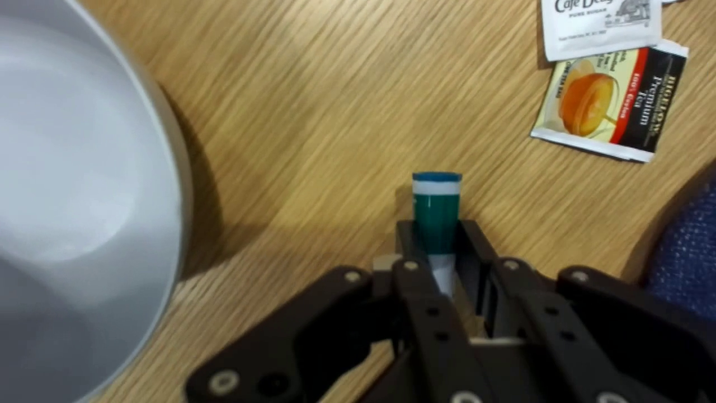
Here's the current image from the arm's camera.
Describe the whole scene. A black gripper is closed around a green and white cylinder with a blue end, above a wood-grain surface. A white or pale grey bowl is on the left, and a Bigelow tea packet and a white Cafe Delight packet are at the upper right. Part of a dark blue object shows at the right edge.
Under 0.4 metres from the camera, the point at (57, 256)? yes
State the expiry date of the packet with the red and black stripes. I can't tell its expiry date from this photo.
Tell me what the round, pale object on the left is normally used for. Holding or serving food
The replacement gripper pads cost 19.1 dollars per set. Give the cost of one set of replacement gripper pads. 19.1 dollars
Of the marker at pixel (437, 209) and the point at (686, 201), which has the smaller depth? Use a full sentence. Of the point at (686, 201) and the marker at pixel (437, 209), the one nearer the lens is the marker at pixel (437, 209).
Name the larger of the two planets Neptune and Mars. Neptune
